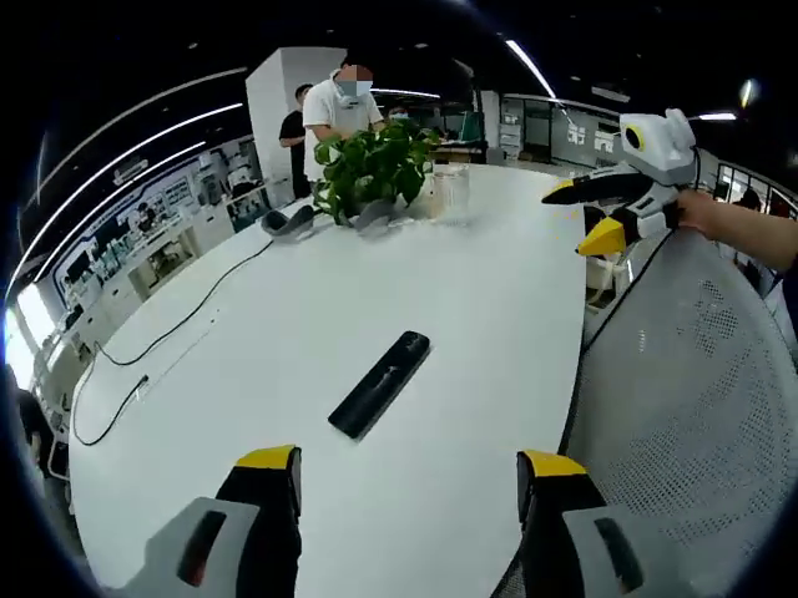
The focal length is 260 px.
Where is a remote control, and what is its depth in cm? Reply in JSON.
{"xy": [379, 384], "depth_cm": 27.8}
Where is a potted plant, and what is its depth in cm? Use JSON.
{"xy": [374, 168], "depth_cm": 56.9}
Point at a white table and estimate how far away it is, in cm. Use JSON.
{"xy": [499, 287], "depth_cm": 40.7}
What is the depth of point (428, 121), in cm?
417.1
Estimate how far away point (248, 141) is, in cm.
343.0
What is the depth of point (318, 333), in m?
0.363
